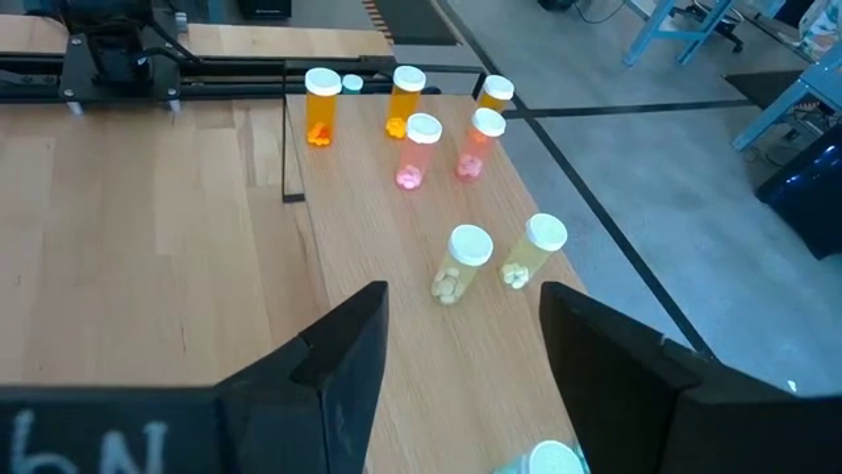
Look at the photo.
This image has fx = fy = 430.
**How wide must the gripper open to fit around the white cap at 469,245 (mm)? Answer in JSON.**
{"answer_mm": 25}

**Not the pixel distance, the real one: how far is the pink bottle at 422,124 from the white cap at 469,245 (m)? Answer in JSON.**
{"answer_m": 0.111}

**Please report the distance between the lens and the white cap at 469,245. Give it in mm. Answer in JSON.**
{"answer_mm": 256}

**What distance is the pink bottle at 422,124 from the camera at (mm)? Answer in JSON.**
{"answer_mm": 317}

